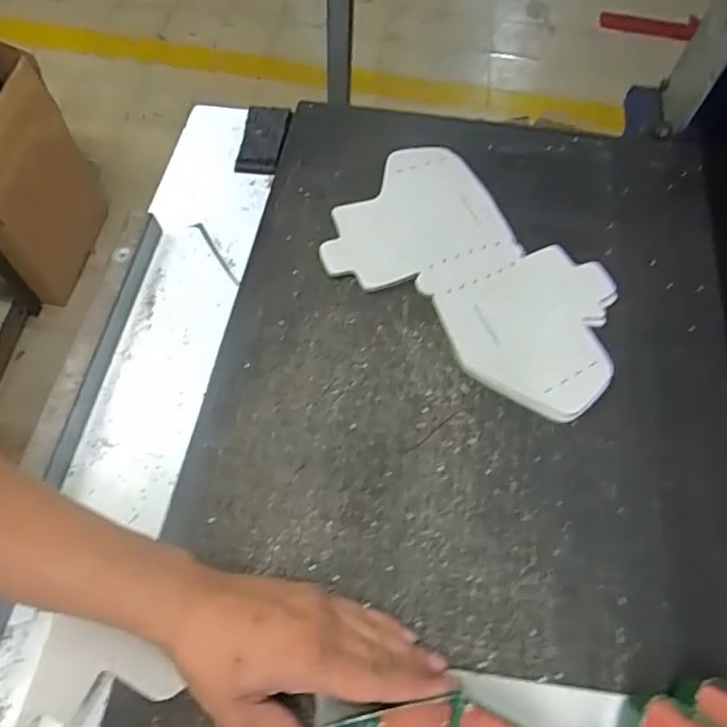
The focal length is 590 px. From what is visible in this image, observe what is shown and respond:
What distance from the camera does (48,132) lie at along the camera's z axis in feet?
5.10

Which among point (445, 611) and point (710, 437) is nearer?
point (445, 611)

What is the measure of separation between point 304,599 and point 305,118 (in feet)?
1.53

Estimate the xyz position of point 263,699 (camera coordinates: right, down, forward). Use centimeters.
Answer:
(-5.8, 19.6, 34.5)

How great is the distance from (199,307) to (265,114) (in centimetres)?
23.5

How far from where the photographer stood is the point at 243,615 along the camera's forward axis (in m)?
0.34

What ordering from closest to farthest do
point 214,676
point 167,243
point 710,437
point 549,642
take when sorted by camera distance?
point 214,676
point 549,642
point 710,437
point 167,243

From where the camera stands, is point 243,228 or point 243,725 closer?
point 243,725

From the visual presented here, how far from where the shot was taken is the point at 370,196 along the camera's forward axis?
54.7cm

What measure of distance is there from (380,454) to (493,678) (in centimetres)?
16.2

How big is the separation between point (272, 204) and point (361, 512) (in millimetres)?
309

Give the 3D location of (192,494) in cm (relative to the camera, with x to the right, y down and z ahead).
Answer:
(-12.3, 9.5, 42.7)

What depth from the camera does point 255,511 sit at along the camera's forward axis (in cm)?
42.1

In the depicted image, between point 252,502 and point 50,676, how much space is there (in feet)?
0.52

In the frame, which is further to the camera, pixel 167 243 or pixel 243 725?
pixel 167 243

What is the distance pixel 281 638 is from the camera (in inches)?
12.88

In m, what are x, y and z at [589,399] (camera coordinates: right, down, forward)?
(0.174, 0.028, 0.455)

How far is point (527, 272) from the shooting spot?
1.669ft

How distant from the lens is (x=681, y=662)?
1.234 ft

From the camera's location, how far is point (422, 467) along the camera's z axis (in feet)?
1.43

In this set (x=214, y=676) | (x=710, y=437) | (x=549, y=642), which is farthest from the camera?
(x=710, y=437)

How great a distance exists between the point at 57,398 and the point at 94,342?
0.192 ft

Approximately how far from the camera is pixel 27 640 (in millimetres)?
407
